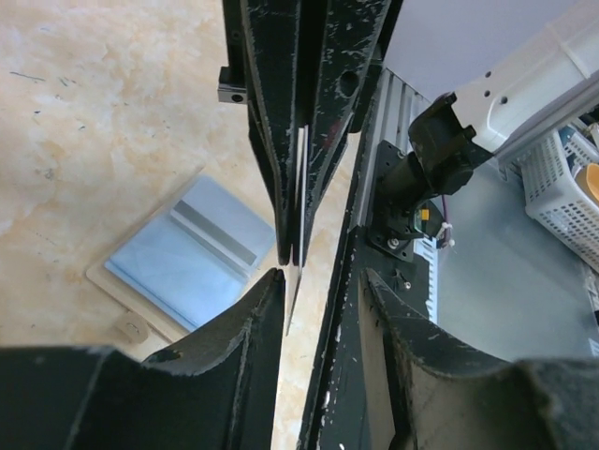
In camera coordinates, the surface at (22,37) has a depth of 37.6 cm.
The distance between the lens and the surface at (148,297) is 31.1 cm.
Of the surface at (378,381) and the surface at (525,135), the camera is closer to the surface at (378,381).
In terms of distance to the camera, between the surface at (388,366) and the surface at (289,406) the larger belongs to the surface at (289,406).
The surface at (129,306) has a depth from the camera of 30.8 cm.
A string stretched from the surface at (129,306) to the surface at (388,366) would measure 27.5 cm.
